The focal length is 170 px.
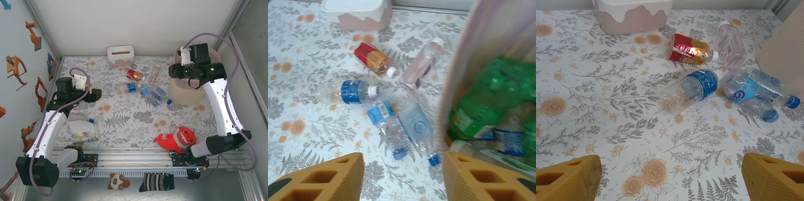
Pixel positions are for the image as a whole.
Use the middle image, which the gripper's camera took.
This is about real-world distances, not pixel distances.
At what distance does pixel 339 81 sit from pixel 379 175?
11.56 inches

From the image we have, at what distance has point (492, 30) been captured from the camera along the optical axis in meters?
0.206

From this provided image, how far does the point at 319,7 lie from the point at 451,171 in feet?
2.397

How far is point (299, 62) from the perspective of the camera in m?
0.550

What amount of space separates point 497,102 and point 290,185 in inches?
8.51

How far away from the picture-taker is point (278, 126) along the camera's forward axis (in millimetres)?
493

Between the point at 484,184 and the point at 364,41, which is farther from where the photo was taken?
the point at 364,41

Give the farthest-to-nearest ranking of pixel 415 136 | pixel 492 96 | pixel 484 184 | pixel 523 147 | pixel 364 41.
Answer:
pixel 364 41
pixel 415 136
pixel 523 147
pixel 492 96
pixel 484 184

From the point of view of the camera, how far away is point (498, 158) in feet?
0.717

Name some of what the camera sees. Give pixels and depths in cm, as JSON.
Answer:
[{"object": "bench", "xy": [306, 125], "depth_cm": 47.7}]

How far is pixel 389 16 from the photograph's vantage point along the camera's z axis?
1.694ft

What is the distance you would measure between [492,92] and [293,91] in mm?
559

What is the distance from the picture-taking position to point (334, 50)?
539mm

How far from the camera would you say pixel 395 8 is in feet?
1.800

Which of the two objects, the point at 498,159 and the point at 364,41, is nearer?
the point at 498,159

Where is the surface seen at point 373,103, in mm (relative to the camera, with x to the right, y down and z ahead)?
(-71, 8, 398)

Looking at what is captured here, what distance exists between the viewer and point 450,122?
260mm

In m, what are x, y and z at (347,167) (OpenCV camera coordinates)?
(-0.024, 0.030, 0.073)
